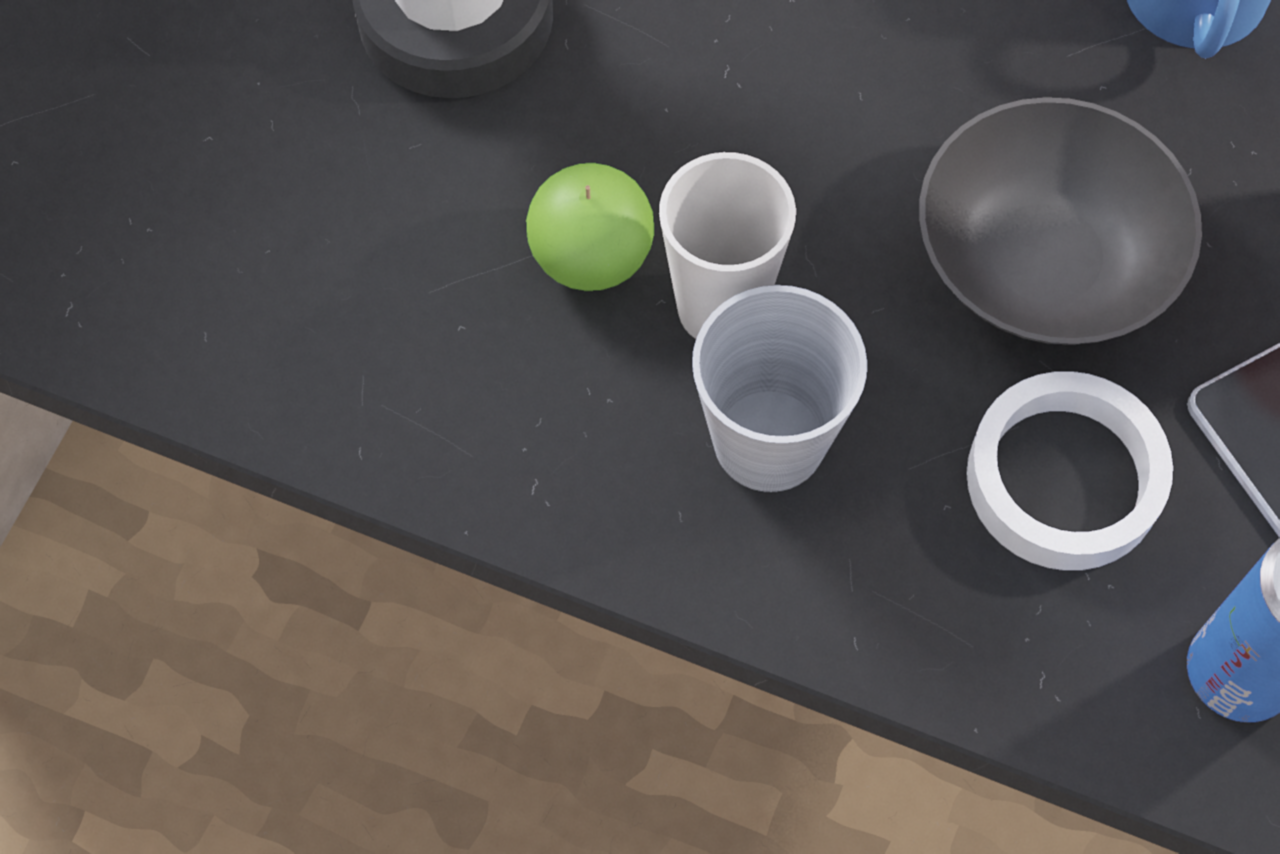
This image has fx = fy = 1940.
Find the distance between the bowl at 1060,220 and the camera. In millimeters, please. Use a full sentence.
The camera depth at the bowl at 1060,220 is 1041mm.

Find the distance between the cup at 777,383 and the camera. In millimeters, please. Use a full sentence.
The camera depth at the cup at 777,383 is 995mm.

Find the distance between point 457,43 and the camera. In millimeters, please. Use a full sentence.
The camera depth at point 457,43 is 1052mm.

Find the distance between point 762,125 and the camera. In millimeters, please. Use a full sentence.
The camera depth at point 762,125 is 1071mm.

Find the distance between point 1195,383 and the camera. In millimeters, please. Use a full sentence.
The camera depth at point 1195,383 is 1007mm.

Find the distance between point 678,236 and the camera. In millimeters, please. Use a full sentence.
The camera depth at point 678,236 is 977mm.

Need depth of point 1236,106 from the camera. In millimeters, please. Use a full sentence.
Point 1236,106 is at a depth of 1073mm.

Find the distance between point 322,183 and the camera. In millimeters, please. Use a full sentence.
In camera coordinates, point 322,183 has a depth of 1059mm.

